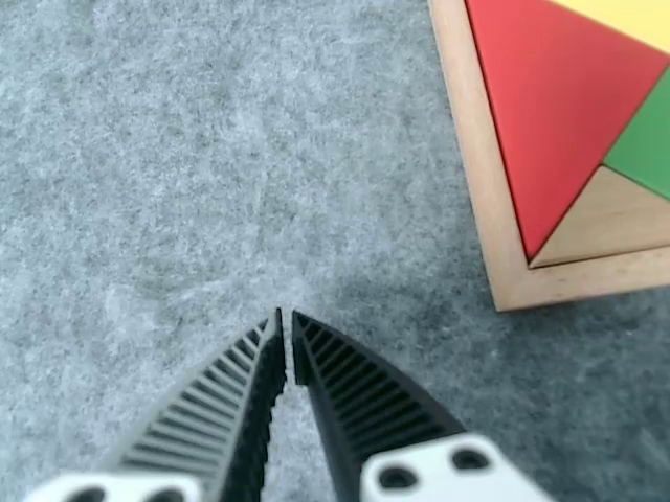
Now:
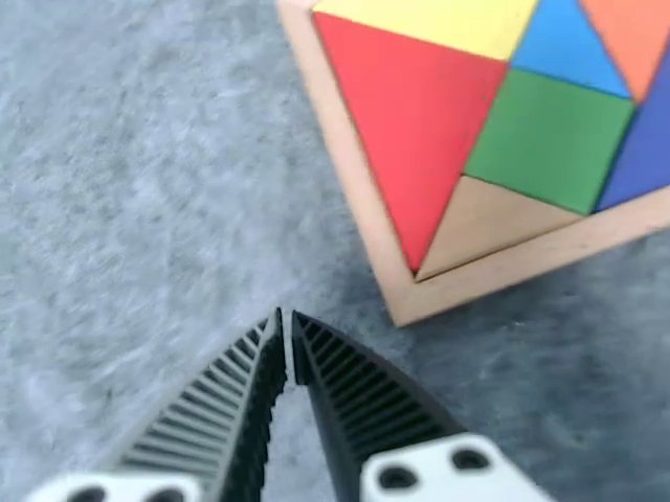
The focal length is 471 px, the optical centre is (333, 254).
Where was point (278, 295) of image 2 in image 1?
[370, 255]
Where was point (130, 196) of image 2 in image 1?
[227, 127]
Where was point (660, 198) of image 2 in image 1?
out of view
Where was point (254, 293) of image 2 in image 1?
[345, 249]
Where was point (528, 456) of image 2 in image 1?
[616, 469]
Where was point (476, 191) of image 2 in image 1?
[614, 186]
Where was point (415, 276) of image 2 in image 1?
[529, 262]
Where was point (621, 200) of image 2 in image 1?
out of view
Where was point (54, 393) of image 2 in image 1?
[121, 311]
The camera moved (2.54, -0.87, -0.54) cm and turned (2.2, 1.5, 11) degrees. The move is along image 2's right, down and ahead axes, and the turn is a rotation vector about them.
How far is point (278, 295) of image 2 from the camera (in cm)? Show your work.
In image 1: (370, 255)
Lens distortion: small
Corrected for the turn = (370, 255) rotated by (-2.2, -1.5, -11) degrees = (359, 267)
Shift in x = 359 - 278 = 81 px
Pixels from centre = 359 - 333 = 26 px
Depth = (focal length * move right - pixels from centre * move ahead) / shift = (471 * 2.54 - 26 * (-0.54)) / 81 = (1196.34 - (-14.04)) / 81 = 1210.38 / 81 = 14.9 cm
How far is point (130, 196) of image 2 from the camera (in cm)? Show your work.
In image 1: (227, 127)
Lens distortion: small
Corrected for the turn = (227, 127) rotated by (-2.2, -1.5, -11) degrees = (194, 169)
Shift in x = 194 - 130 = 64 px
Pixels from centre = 194 - 333 = -139 px
Depth = (focal length * move right - pixels from centre * move ahead) / shift = (471 * 2.54 - (-139) * (-0.54)) / 64 = (1196.34 - 75.06) / 64 = 1121.28 / 64 = 17.5 cm
